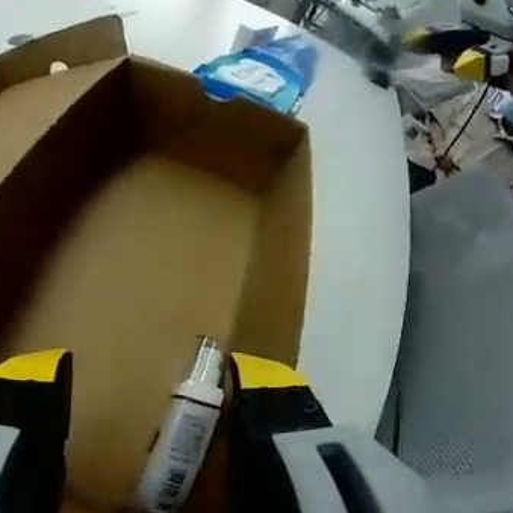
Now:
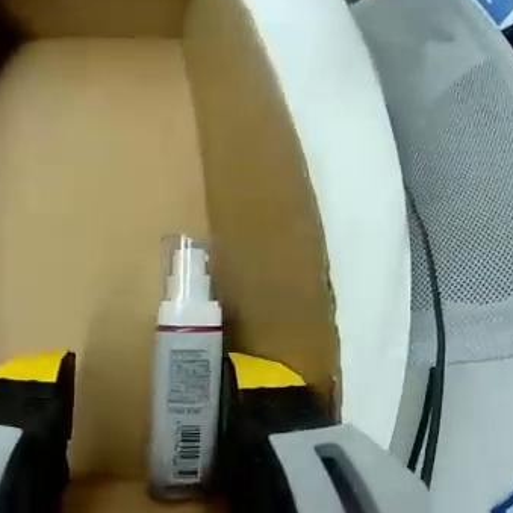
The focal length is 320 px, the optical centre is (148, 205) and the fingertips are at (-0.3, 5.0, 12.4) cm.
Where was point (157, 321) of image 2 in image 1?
[175, 391]
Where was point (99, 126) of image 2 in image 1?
[180, 243]
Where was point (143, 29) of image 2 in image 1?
[237, 177]
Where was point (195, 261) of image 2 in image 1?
[214, 358]
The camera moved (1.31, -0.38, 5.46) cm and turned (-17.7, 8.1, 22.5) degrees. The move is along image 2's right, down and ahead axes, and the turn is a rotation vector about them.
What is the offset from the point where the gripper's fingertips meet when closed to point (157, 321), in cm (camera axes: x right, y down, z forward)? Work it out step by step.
Same point in image 1: (175, 391)
Lens distortion: too large to triangulate
Depth ≈ 11.1 cm
Right of the camera ≈ 0.3 cm
Down from the camera ≈ 4.2 cm
From the fingertips = (right, down, depth) - fingertips = (0.3, 4.2, 11.1) - (-0.3, 5.0, 12.4) = (0.6, -0.8, -1.3) cm
Is that point where the fingertips would close? yes
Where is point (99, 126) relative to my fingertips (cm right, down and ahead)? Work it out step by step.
Same point in image 1: (180, 243)
Lens distortion: too large to triangulate
Depth ≈ 18.2 cm
Right of the camera ≈ -2.9 cm
Down from the camera ≈ -4.7 cm
From the fingertips = (right, down, depth) - fingertips = (-2.9, -4.7, 18.2) - (-0.3, 5.0, 12.4) = (-2.6, -9.7, 5.8) cm
Is that point where the fingertips would close? no
